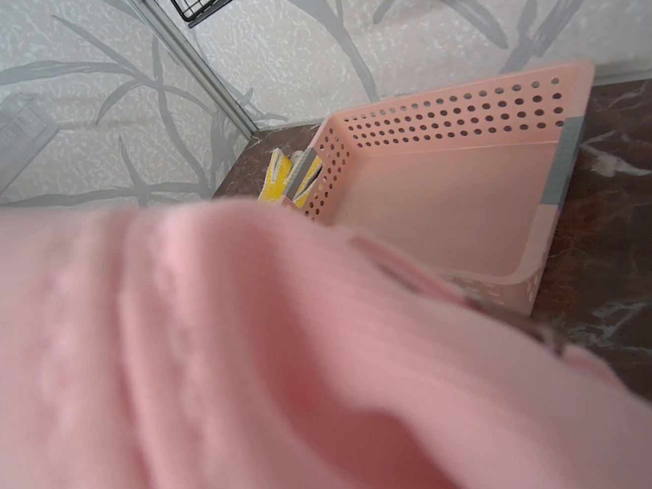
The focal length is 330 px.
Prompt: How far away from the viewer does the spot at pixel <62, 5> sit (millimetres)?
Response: about 559 mm

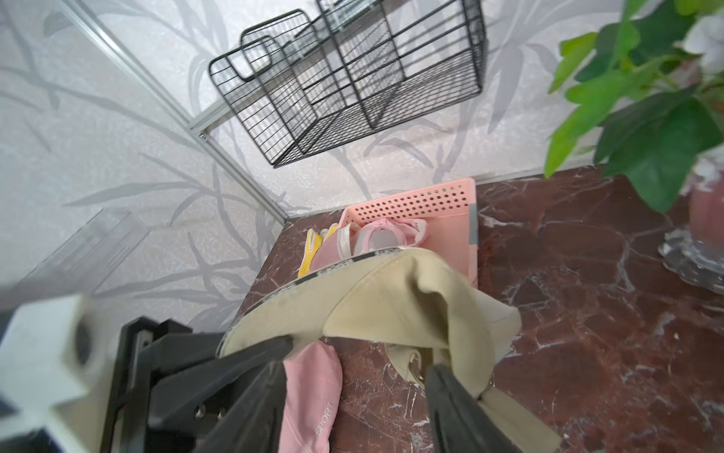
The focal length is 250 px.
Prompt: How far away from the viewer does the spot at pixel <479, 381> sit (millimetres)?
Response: about 136 mm

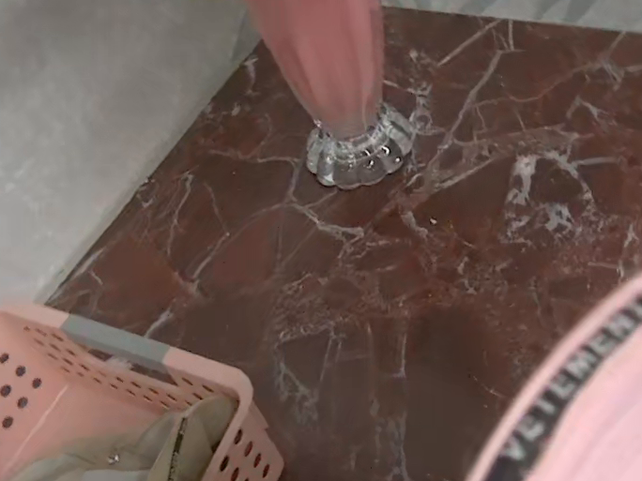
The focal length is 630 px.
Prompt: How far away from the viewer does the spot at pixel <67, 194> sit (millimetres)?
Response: about 603 mm

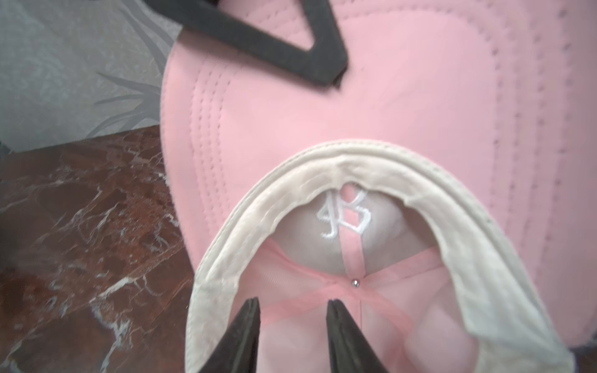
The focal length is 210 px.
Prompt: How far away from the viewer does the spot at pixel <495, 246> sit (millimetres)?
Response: about 74 mm

